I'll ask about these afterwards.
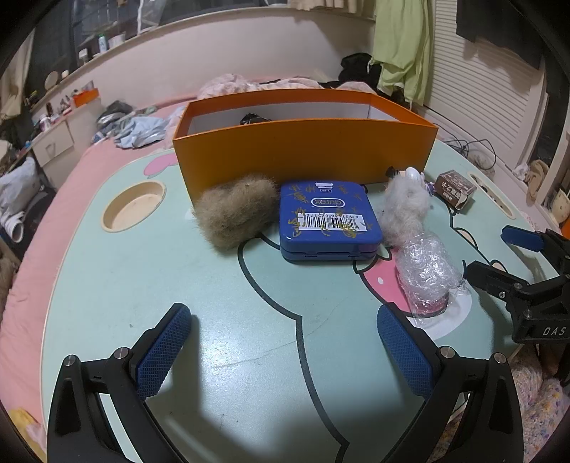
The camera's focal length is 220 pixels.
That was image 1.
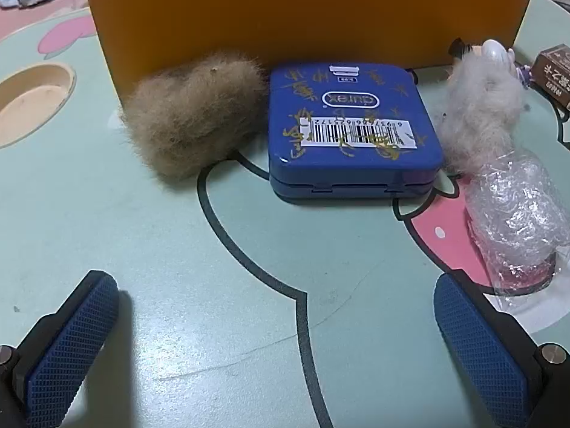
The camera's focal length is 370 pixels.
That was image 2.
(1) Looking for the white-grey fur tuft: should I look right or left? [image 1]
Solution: right
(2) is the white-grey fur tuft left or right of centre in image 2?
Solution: right
